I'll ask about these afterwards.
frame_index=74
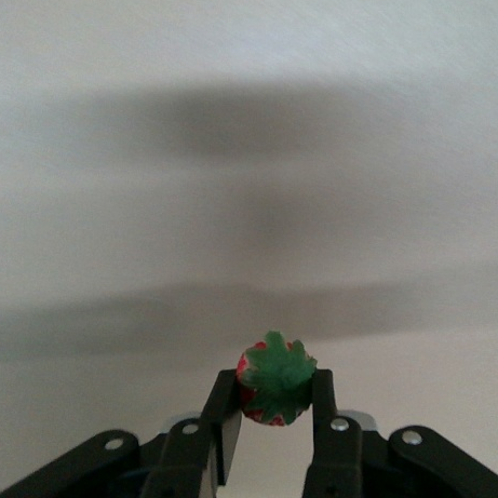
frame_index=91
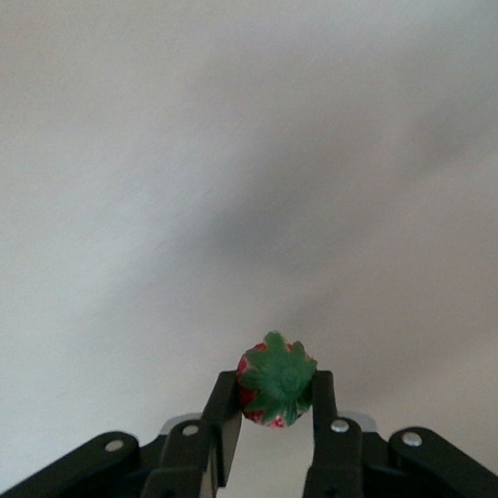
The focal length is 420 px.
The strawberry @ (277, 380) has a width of 3 centimeters.
